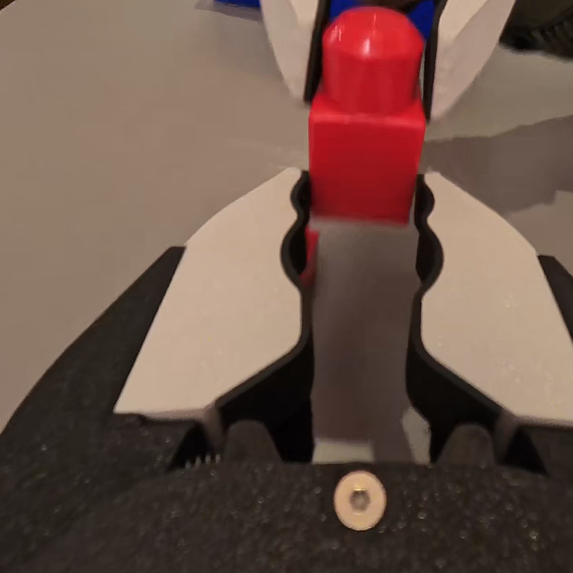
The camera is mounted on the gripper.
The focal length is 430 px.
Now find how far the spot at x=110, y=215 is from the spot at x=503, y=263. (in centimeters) 25.7 centimeters.
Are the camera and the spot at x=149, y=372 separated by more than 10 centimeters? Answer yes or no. No.
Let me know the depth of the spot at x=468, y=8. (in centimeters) 9.0 centimeters.
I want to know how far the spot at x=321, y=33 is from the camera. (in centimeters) 10.1 centimeters.
